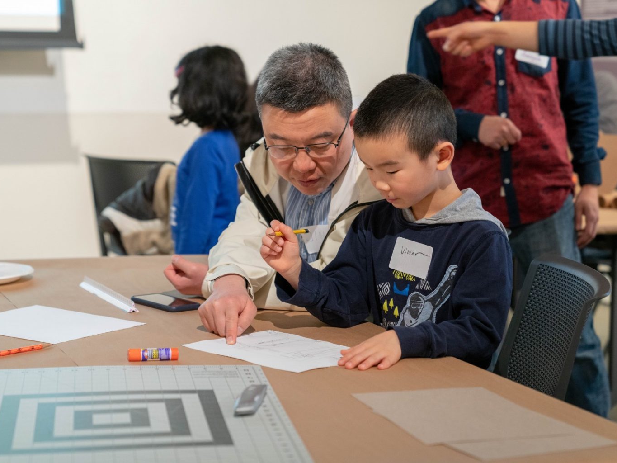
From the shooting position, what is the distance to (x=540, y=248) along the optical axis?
208cm

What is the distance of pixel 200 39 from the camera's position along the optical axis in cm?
384

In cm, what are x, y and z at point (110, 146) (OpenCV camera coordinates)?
(-106, -45, 377)

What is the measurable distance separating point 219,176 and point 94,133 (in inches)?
52.3

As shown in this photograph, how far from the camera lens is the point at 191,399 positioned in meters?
0.96

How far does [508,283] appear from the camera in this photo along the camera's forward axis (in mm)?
1236

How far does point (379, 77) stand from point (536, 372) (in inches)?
125

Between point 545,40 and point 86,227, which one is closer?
point 545,40

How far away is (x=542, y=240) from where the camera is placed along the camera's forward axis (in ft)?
6.84

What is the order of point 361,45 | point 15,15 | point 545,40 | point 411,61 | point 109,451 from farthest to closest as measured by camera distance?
1. point 361,45
2. point 15,15
3. point 411,61
4. point 545,40
5. point 109,451

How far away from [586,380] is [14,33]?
2.90 m

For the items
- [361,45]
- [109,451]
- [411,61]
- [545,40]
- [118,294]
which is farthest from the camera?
[361,45]

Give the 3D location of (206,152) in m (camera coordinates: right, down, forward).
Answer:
(-0.38, -0.30, 2.66)

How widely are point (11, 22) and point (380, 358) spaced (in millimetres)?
2981

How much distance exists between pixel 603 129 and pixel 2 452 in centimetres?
376

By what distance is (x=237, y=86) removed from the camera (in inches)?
108

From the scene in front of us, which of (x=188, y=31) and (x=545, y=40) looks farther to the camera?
(x=188, y=31)

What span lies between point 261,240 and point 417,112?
459mm

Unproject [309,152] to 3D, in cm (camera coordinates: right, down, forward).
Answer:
(0, -16, 146)

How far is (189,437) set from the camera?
85cm

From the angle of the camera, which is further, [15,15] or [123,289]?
[15,15]

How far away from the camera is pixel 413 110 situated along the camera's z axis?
1290 millimetres

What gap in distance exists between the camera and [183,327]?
4.47 ft
